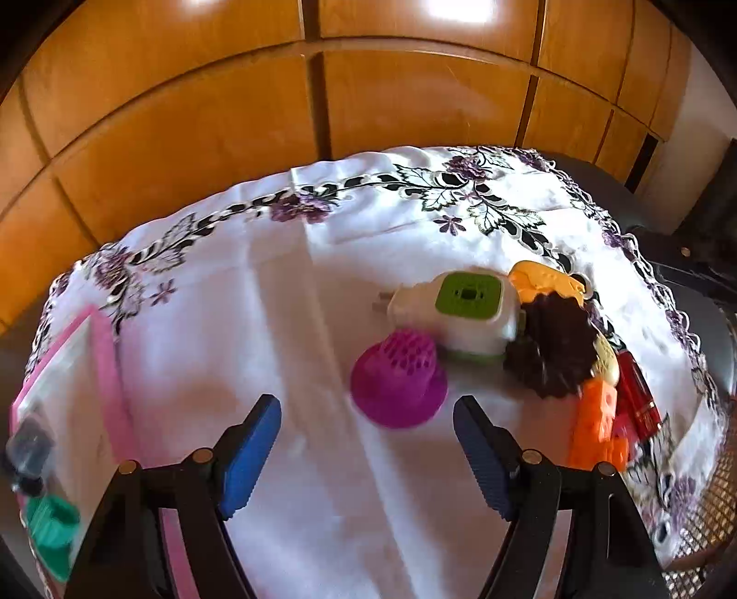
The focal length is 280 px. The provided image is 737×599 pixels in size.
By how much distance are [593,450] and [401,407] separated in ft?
0.389

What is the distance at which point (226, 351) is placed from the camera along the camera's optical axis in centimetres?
17.0

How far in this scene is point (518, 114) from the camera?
0.363 metres

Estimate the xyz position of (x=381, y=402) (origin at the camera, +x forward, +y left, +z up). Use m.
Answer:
(0.151, -0.009, -0.044)

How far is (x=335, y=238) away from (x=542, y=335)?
0.564 ft

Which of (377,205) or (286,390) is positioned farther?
(377,205)

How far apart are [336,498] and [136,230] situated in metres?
0.375

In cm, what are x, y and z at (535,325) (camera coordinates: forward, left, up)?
(14.0, -9.6, -0.2)

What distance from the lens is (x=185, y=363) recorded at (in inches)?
6.45

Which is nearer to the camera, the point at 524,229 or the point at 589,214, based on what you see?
the point at 524,229

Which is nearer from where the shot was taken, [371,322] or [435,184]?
[371,322]

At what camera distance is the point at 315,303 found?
0.628ft

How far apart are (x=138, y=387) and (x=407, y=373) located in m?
0.186

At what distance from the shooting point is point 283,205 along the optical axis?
0.254m

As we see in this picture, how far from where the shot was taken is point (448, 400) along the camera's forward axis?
0.157 metres

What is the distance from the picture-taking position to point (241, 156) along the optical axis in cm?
30.2

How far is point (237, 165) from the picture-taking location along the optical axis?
309mm
